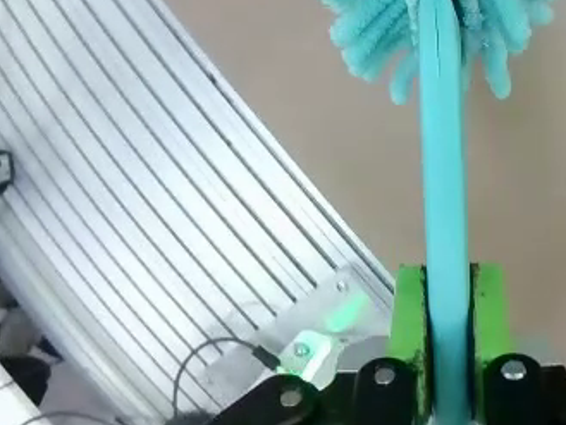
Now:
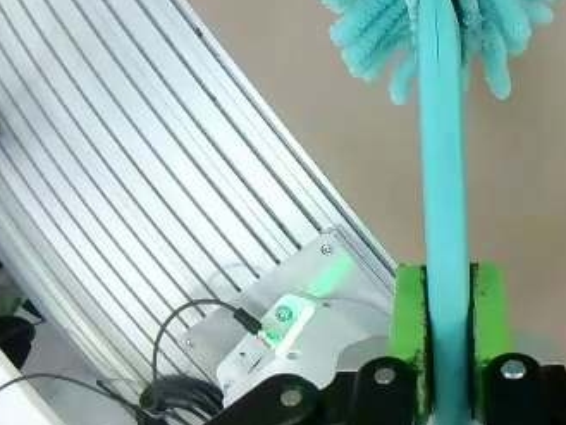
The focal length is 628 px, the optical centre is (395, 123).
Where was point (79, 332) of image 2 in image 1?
[98, 371]
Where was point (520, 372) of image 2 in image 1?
on the gripper
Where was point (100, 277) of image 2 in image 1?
[118, 317]
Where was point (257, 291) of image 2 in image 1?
[274, 329]
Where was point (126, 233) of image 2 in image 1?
[143, 274]
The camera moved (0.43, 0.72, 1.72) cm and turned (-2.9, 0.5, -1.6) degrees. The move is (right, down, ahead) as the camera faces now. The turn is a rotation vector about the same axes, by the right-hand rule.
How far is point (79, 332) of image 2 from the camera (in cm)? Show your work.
Match in image 1: (98, 371)
Lens distortion: too large to triangulate
Estimated depth ≈ 72.2 cm
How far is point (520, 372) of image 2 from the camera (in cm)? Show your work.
Match in image 1: it moves with the camera, so can't triangulate
Estimated depth ≈ 10.4 cm
